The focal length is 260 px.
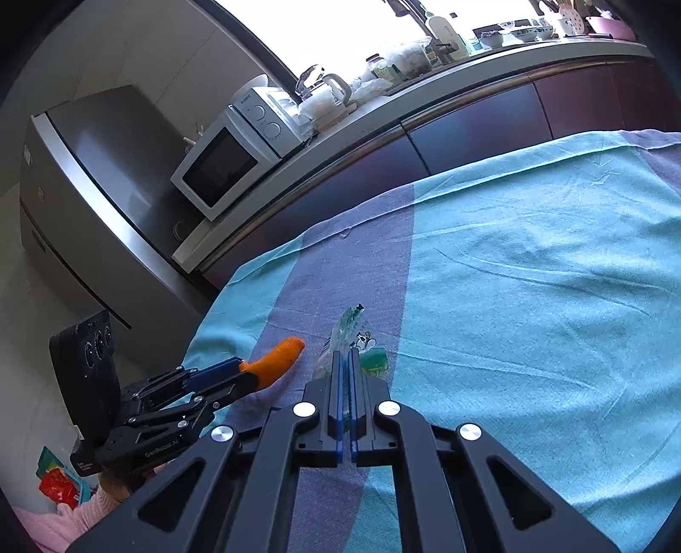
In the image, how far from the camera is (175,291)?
2.345ft

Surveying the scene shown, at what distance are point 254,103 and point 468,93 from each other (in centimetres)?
57.1

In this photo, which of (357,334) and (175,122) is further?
(175,122)

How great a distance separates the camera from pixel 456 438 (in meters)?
0.065

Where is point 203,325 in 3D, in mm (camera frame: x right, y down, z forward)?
(-252, 56, 425)

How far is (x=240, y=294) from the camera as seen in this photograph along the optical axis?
403 mm

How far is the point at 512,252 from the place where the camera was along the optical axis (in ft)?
0.481

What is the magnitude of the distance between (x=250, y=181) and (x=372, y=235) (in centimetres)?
65.2

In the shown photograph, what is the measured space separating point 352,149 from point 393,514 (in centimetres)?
57.8

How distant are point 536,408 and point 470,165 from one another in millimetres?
238

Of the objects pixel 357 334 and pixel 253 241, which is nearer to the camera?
pixel 357 334

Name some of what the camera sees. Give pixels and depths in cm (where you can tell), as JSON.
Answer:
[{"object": "fridge", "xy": [98, 179]}, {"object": "peel", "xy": [279, 357], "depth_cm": 19.9}, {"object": "wrapper", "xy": [375, 360], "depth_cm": 14.3}]

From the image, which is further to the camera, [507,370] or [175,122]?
[175,122]

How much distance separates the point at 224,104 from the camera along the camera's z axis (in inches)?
32.97

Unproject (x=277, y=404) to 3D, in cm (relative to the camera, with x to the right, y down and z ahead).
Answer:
(-5.2, 8.8, 19.2)

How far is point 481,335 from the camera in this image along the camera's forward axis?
13.0cm

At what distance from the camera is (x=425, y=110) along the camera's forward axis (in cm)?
41.3

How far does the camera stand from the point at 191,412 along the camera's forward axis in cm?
14.0
